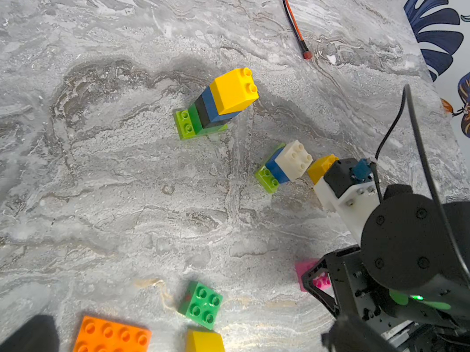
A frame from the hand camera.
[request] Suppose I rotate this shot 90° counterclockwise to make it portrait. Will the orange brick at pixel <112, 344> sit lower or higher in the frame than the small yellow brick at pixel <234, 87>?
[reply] lower
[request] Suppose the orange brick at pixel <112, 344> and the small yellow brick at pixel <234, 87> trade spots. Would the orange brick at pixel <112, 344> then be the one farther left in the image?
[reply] no
